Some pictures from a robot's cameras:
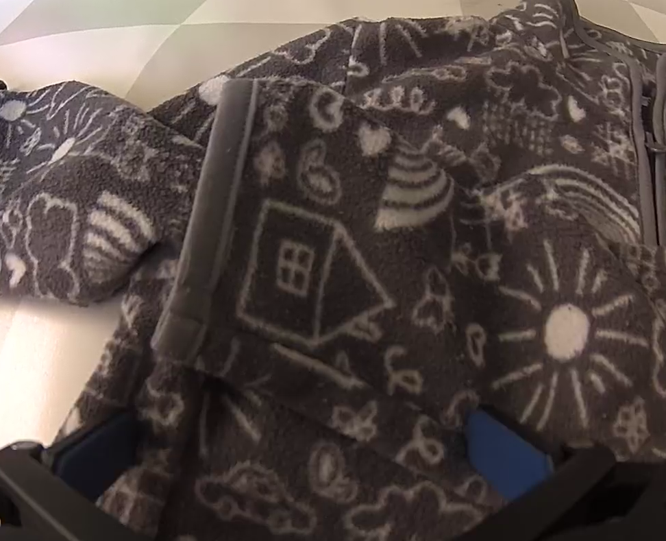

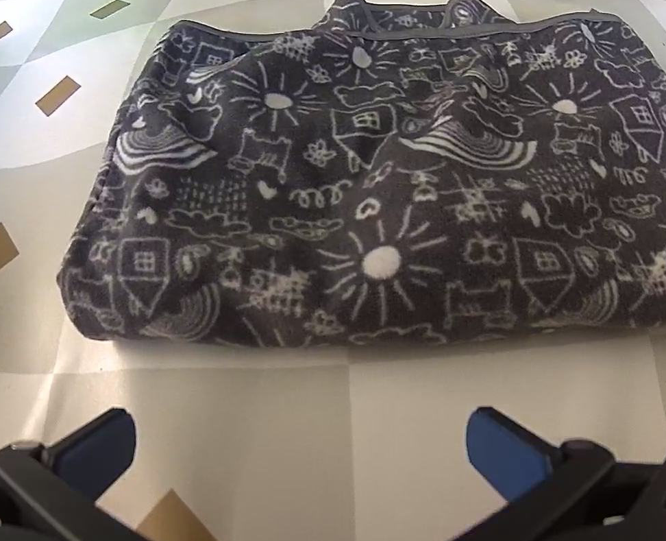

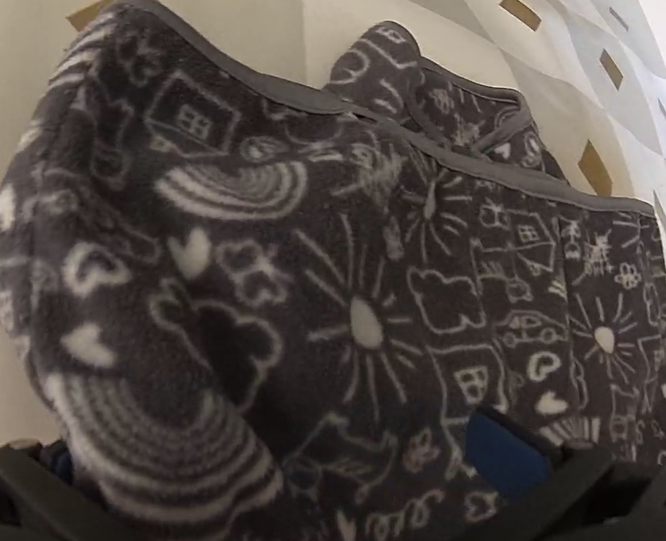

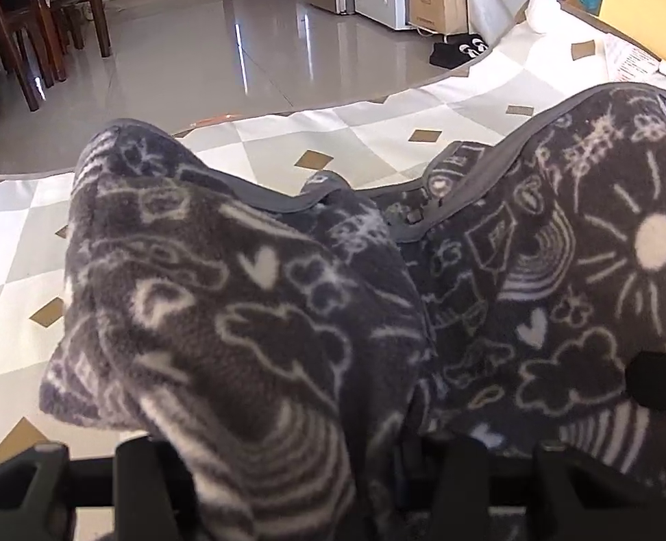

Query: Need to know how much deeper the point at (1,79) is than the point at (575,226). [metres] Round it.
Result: 1.86 m.
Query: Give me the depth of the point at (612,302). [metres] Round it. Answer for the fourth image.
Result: Somewhere near 0.14 m.
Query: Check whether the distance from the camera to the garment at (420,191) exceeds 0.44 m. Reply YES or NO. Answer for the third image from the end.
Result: NO.
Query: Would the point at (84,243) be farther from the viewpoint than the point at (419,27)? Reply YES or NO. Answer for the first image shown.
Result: NO.
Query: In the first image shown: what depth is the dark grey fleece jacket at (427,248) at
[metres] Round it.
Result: It's 0.16 m away.
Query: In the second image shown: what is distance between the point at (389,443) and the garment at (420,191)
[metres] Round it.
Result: Estimated: 0.12 m.
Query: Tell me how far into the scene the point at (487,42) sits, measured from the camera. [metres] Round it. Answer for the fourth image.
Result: Somewhere near 1.74 m.
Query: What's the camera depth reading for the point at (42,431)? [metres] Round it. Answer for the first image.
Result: 0.15 m, roughly.
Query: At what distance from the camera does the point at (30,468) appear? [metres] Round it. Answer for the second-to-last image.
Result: Estimated at 0.08 m.
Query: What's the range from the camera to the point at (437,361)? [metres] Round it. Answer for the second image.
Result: Depth: 0.25 m.
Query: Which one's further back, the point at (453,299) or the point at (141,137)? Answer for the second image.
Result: The point at (141,137).
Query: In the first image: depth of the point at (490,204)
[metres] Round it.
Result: Close to 0.18 m.
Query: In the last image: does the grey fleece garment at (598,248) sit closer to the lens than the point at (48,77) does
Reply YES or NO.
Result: YES.
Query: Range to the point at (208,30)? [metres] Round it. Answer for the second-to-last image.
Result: I'd estimate 0.21 m.
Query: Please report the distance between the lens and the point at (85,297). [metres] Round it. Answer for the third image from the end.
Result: Roughly 0.23 m.
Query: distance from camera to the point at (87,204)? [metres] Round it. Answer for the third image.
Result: 0.10 m, roughly.
